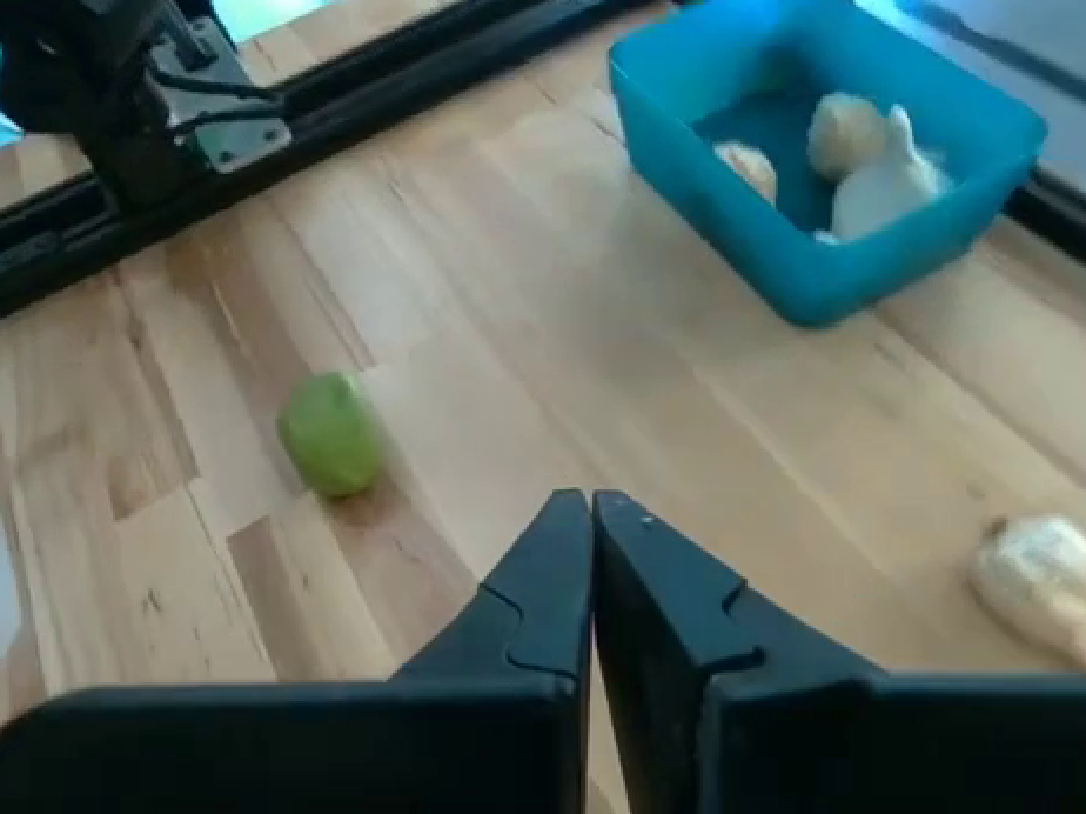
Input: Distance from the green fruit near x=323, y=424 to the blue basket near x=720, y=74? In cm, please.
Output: 30.4
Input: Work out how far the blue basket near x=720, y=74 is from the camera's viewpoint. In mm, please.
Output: 441
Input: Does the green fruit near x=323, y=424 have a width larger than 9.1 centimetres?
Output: no
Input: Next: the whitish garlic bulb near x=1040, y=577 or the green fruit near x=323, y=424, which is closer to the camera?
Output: whitish garlic bulb
